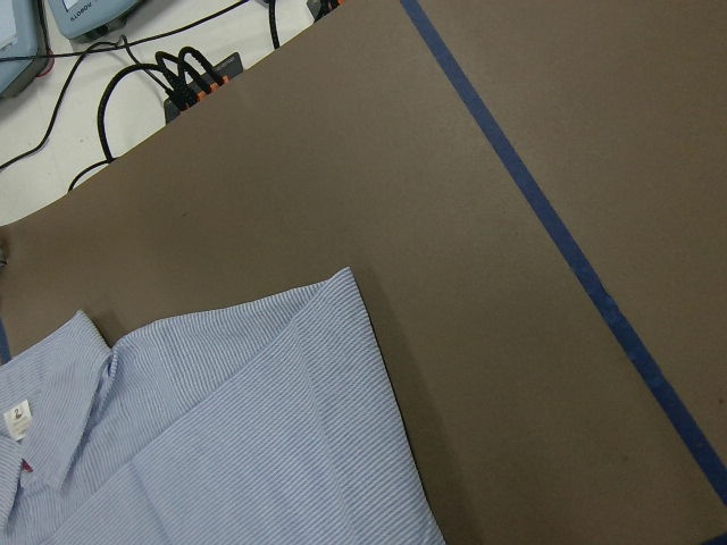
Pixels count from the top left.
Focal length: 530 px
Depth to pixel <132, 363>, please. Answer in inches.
Approximately 14.5 in.

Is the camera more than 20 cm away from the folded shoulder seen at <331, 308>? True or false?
True

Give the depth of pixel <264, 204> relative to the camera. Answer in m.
Roughly 0.369 m.

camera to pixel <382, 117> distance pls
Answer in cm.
Roughly 35.5 cm.

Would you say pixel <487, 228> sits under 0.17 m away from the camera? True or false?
False

